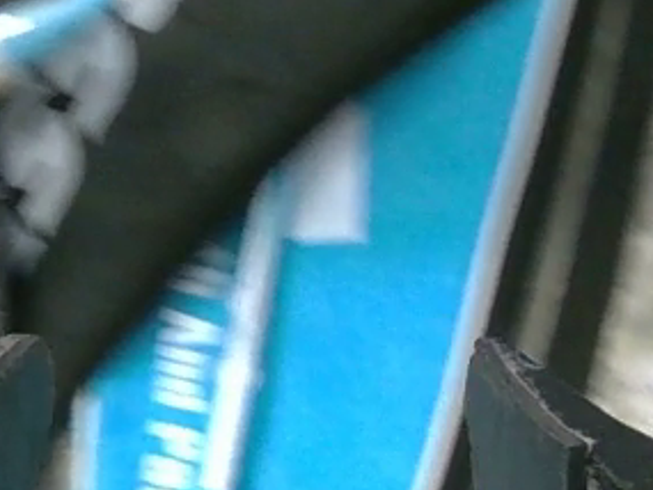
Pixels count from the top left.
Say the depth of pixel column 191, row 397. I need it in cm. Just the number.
33.5
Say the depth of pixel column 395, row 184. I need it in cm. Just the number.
32.4
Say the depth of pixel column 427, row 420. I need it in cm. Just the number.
30.8
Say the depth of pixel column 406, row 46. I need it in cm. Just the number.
32.2
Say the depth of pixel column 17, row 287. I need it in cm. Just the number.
36.9
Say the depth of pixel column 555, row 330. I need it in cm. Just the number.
31.0
